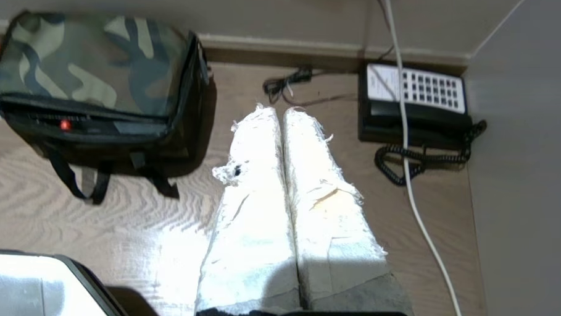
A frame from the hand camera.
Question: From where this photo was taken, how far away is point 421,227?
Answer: 30 inches

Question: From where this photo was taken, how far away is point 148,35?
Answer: 26 inches

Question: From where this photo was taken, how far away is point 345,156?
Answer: 32 inches

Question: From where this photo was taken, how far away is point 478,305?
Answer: 29 inches

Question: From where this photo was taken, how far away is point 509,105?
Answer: 28 inches

